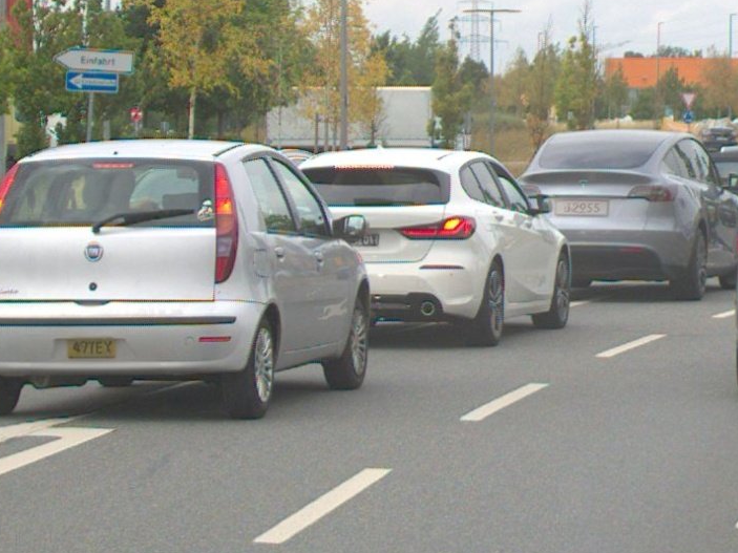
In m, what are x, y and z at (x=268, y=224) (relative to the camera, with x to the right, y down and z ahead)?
(-0.52, -0.27, 18.63)

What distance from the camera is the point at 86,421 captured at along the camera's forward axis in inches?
739

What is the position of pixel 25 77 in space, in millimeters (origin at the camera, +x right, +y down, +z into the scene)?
(-6971, -4013, 73023)

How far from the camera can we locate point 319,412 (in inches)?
776

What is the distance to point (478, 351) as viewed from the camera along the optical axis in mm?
25483

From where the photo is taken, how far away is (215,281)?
60.9 ft

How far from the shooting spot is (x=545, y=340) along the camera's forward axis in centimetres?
2695

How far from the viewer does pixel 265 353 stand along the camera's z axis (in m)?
18.6

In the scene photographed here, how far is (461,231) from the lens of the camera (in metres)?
25.5

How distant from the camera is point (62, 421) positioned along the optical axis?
745 inches

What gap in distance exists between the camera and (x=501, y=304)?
2556cm

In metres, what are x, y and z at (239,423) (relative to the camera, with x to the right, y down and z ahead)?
(-0.67, 0.76, 18.86)

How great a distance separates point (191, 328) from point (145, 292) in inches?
12.3
